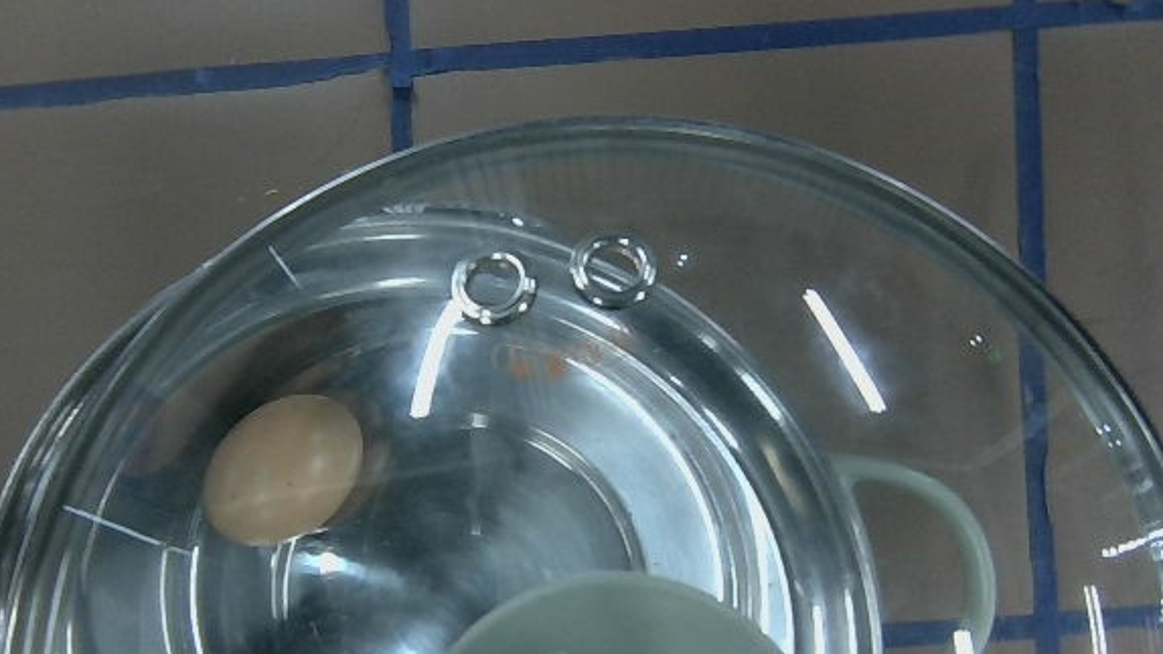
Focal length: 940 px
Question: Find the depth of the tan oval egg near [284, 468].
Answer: 241 millimeters or so.

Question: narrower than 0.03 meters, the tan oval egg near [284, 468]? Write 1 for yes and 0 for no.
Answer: 0

